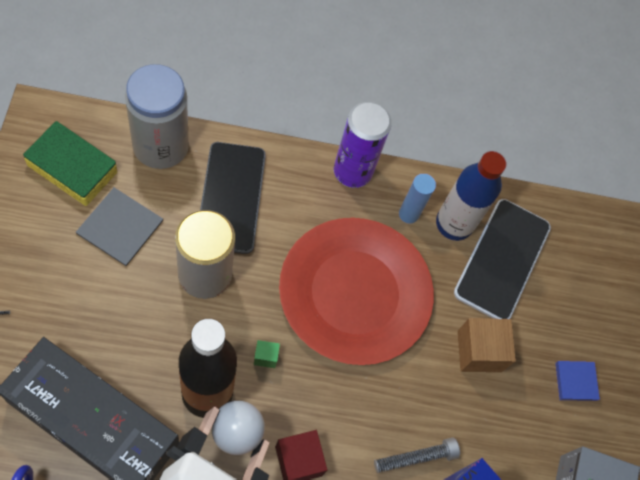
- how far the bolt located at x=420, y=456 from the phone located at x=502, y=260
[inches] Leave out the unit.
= 11.1
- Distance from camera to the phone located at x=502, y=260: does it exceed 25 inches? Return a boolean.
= true
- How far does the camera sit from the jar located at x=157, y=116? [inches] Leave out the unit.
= 39.5
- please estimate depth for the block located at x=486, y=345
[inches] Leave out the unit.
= 40.3
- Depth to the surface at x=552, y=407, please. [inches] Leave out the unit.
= 41.7
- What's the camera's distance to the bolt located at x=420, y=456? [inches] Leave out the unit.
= 39.2
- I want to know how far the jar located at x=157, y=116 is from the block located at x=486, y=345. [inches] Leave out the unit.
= 18.5
